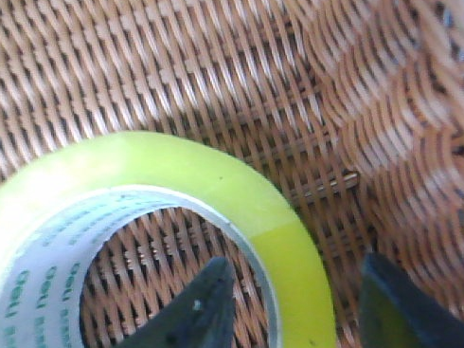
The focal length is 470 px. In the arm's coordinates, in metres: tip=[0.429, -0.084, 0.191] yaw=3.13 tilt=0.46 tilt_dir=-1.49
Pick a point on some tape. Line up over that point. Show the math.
Tape: at (62, 207)
Going straight down, the gripper lands at: (291, 311)
Gap right in the picture ≈ -0.062 m
Gap up in the picture ≈ 0.024 m
Picture right, in the arm's axes = (cos(yaw), sin(yaw)) = (cos(3.13), sin(3.13)) = (-1.000, 0.012)
Picture up, in the arm's axes = (-sin(yaw), cos(yaw)) = (-0.012, -1.000)
Move = gap right × picture right + gap up × picture up = -0.062 × (-1.000, 0.012) + 0.024 × (-0.012, -1.000) = (0.062, -0.025) m
Goal = tip + move = (0.429, -0.084) + (0.062, -0.025) = (0.491, -0.109) m
Distance to move = √(0.062² + (-0.025)²) = 0.067 m
Lined up before moving (within 0.02 m)? 0.067 ≥ 0.02, so no
